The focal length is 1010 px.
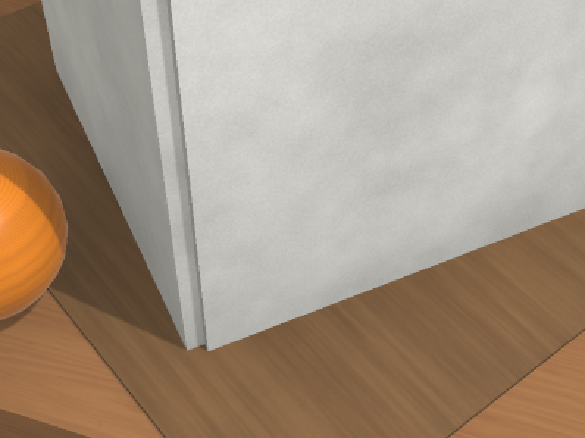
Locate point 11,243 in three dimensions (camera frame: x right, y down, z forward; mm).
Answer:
(-91, 8, 334)

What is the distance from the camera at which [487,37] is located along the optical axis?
30.8cm

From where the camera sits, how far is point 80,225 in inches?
15.75

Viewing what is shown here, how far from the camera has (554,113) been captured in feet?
1.15

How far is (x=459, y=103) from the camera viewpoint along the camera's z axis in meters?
0.32

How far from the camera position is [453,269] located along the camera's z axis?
38.4cm

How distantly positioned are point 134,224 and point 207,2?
0.15m

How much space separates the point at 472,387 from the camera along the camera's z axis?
1.144 feet

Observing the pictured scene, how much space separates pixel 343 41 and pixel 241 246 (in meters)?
0.08

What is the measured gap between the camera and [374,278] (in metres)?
0.37

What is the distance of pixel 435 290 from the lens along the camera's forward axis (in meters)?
0.38

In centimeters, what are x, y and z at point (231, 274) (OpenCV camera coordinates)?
(-2.0, 1.8, 33.5)

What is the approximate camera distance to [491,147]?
0.35 meters

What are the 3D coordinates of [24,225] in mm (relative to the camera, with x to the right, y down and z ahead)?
(-88, 2, 337)
